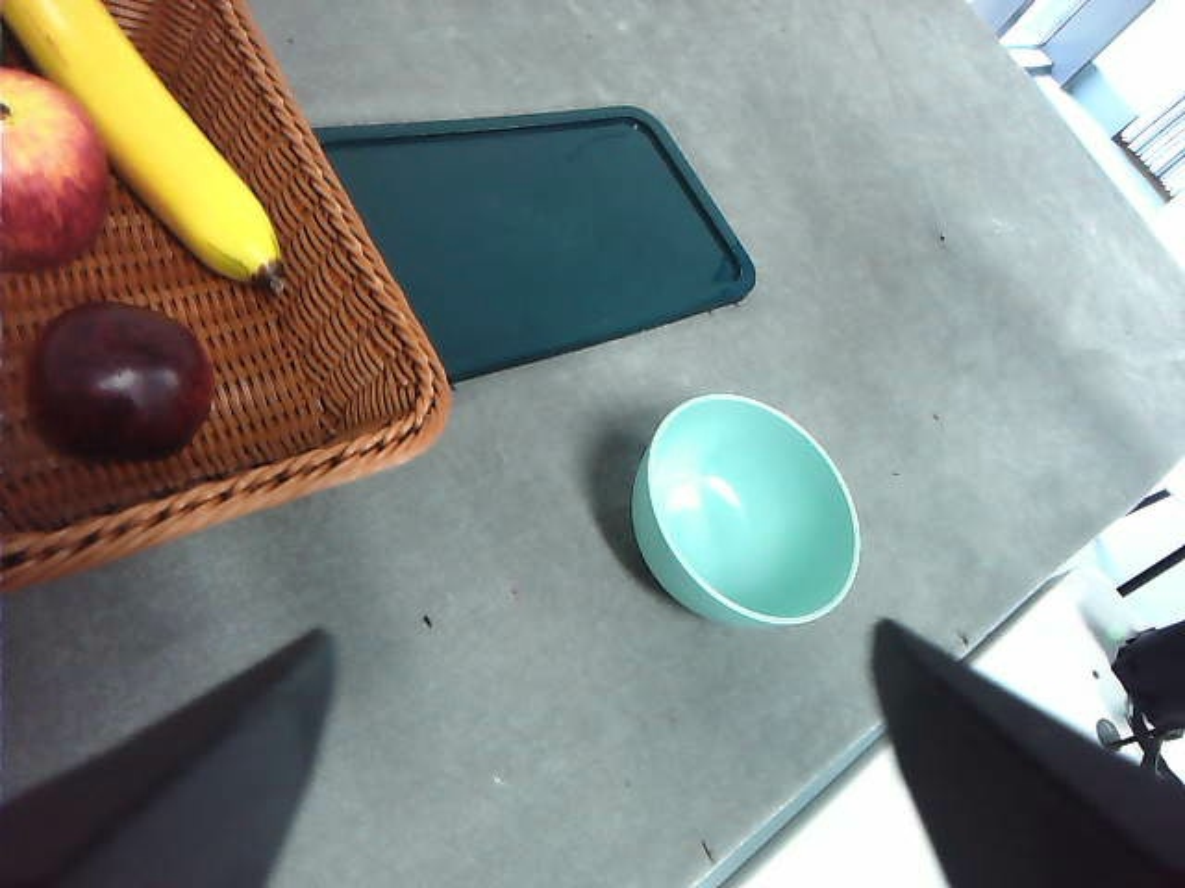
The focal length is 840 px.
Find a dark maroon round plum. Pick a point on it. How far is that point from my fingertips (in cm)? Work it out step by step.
Where the fingertips would meet: at (613, 646), depth ≈ 12.3 cm
Dark maroon round plum: at (121, 380), depth ≈ 28.8 cm
Forward = object depth − fingertip depth = 28.8 − 12.3 = 16.5 cm
Right of the fingertips ≈ -16.6 cm
Down from the fingertips ≈ -5.2 cm
Straight-line distance = √(forward² + right² + down²) = √(16.5² + (-16.6)² + (-5.2)²) = 24.0 cm
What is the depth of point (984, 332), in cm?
66.9
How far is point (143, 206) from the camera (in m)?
0.387
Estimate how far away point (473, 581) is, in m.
0.382
